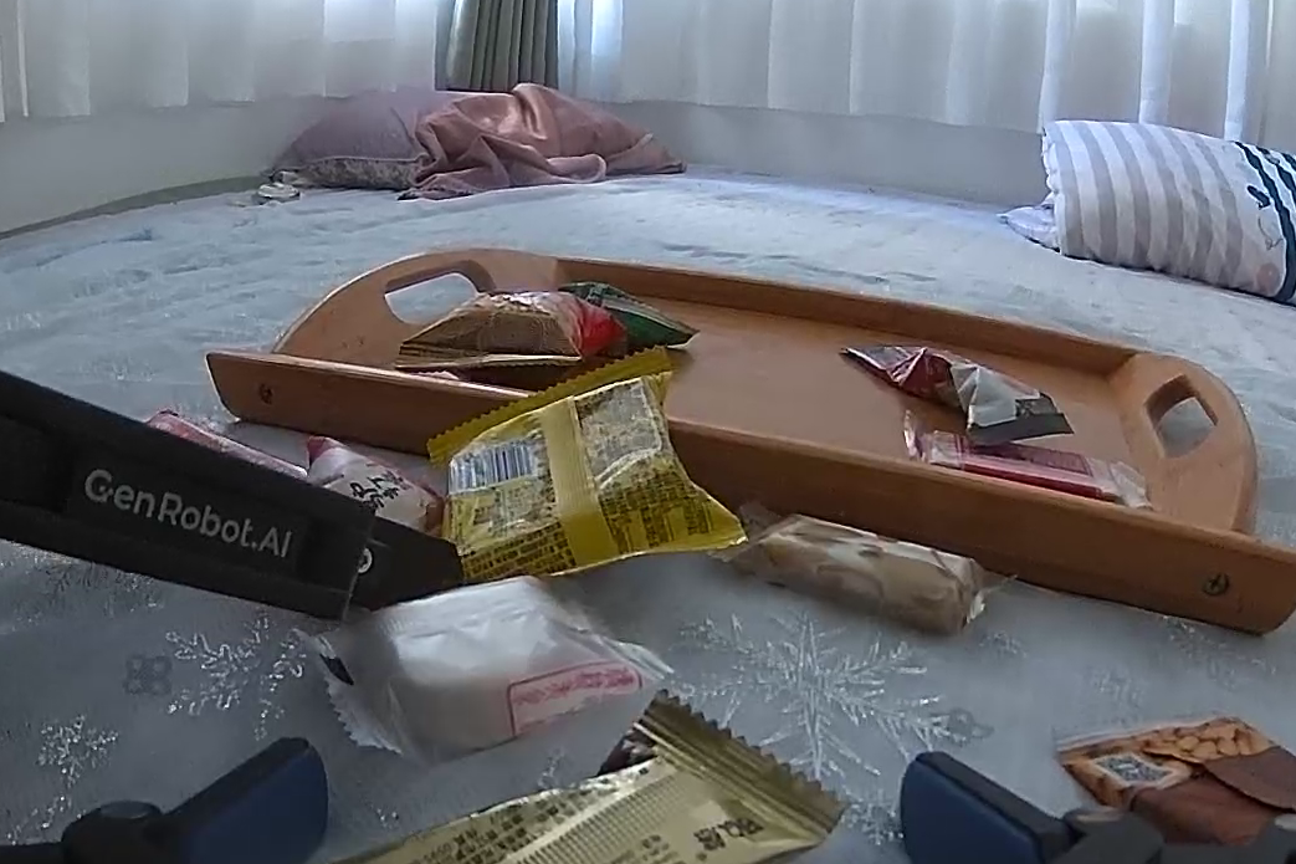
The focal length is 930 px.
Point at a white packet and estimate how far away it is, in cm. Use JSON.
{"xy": [492, 669], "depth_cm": 16.1}
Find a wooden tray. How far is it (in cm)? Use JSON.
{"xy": [1238, 569], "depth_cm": 20.8}
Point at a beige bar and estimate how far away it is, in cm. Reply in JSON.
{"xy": [859, 569], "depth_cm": 21.7}
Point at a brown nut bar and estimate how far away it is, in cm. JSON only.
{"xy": [1238, 787], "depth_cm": 13.7}
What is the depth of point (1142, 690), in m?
0.19
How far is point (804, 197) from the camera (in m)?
1.31
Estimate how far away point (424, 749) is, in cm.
15.7
